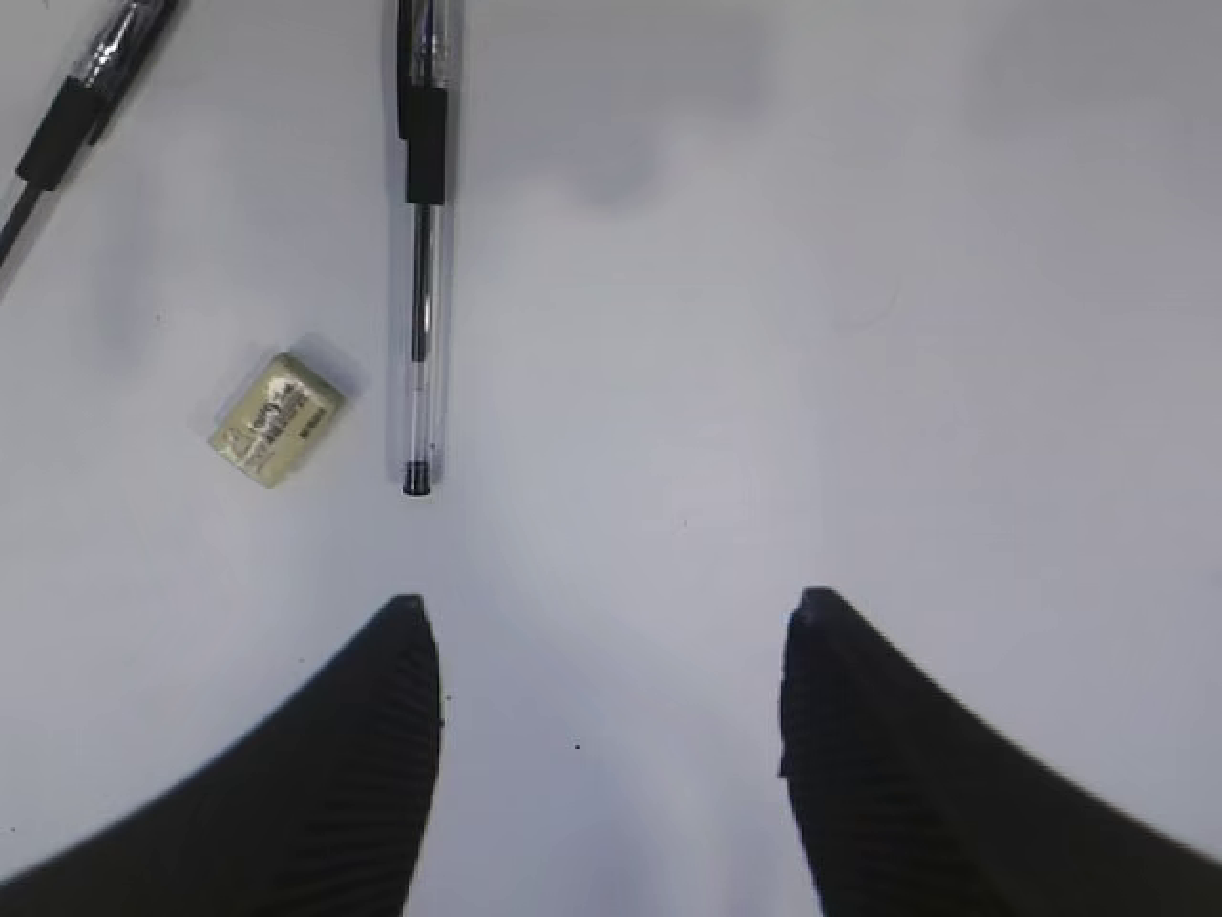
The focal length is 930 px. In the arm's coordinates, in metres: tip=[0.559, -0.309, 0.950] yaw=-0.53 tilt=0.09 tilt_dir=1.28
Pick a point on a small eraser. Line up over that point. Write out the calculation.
Small eraser: pixel (287, 411)
Where the gripper would land: (606, 329)
Gap right in the picture ≈ -0.089 m
Gap up in the picture ≈ -0.021 m
Picture right, in the arm's axes = (cos(yaw), sin(yaw)) = (cos(-0.53), sin(-0.53)) = (0.863, -0.506)
Picture up, in the arm's axes = (-sin(yaw), cos(yaw)) = (0.506, 0.863)
Move = gap right × picture right + gap up × picture up = -0.089 × (0.863, -0.506) + (-0.021) × (0.506, 0.863) = (-0.087, 0.027) m
Target = tip + move = (0.559, -0.309) + (-0.087, 0.027) = (0.472, -0.282) m
Distance to move = √((-0.087)² + 0.027²) = 0.091 m
Lined up to begin with (within 0.02 m)? 0.091 ≥ 0.02, so no
